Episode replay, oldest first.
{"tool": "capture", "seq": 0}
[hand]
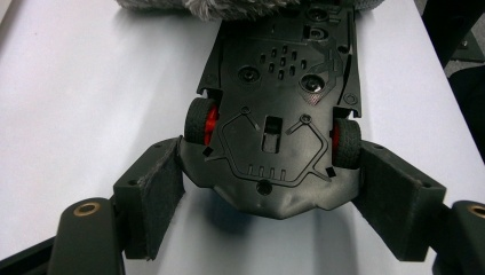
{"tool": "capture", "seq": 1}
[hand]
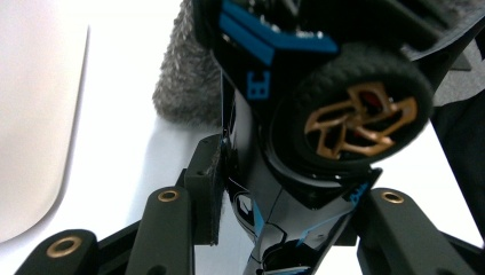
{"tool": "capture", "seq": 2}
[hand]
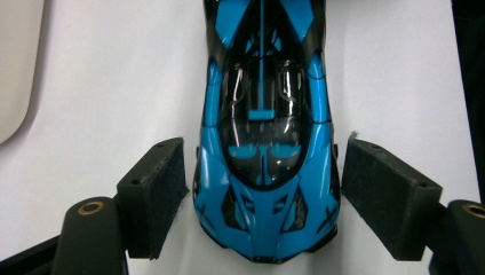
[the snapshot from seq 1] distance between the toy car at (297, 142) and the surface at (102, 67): 9.5 in
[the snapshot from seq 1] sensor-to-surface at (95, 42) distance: 10.0 in
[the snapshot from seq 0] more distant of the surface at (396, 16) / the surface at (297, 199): The surface at (396, 16)
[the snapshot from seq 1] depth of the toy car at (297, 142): 2.0 in
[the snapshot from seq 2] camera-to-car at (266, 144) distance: 4.6 in
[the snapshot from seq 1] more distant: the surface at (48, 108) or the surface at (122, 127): The surface at (122, 127)
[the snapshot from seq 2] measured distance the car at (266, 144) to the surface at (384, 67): 3.5 in
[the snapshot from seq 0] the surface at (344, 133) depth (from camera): 3.2 in
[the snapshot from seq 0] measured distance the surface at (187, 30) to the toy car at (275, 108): 4.6 in
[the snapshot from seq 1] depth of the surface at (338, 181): 2.4 in
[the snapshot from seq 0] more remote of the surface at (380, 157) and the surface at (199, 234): The surface at (199, 234)
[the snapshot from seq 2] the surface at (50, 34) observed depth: 7.8 in
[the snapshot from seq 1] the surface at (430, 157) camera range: 7.1 in
